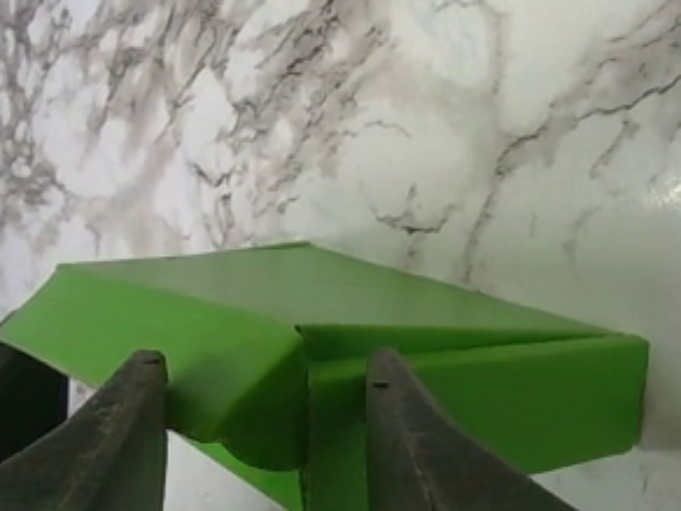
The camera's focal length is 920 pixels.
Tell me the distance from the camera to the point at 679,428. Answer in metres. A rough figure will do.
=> About 0.18m from the camera.
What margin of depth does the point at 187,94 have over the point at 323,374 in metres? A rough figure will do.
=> Close to 0.19m.
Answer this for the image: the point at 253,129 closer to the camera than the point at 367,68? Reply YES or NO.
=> NO
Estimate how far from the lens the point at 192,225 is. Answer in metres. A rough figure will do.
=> 0.35m, roughly.
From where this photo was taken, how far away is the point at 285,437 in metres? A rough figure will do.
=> Somewhere near 0.15m.
